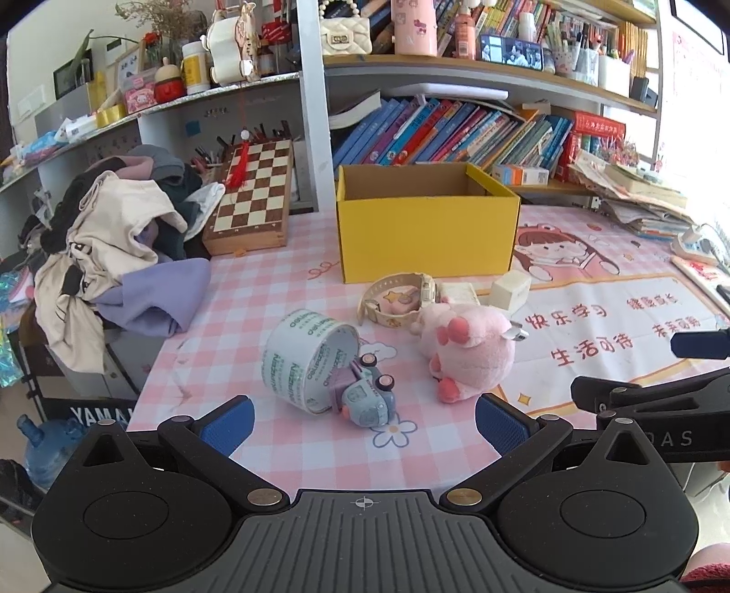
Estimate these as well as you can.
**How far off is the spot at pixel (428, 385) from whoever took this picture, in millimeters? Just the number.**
313

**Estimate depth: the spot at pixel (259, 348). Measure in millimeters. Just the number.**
364

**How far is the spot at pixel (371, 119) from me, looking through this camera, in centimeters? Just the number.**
66.7

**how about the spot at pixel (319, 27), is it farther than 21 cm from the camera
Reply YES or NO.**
YES

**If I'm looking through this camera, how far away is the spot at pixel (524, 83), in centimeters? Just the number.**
64.1

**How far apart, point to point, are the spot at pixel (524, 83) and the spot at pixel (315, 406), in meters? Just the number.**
0.873

